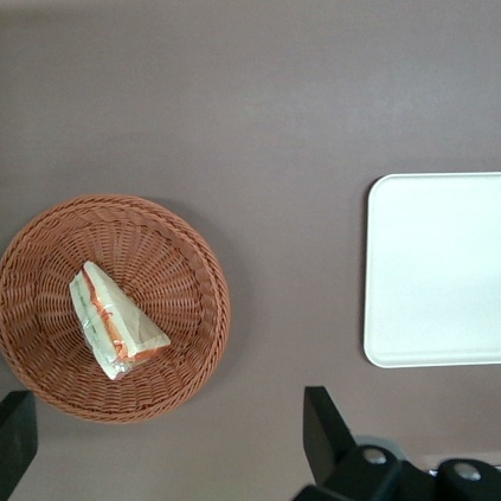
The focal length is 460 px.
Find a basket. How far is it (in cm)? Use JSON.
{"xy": [38, 273], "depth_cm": 59.2}
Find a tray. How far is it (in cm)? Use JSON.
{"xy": [488, 264], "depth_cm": 62.0}
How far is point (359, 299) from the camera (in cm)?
62.6
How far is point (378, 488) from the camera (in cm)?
9.4
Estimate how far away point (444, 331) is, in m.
0.634
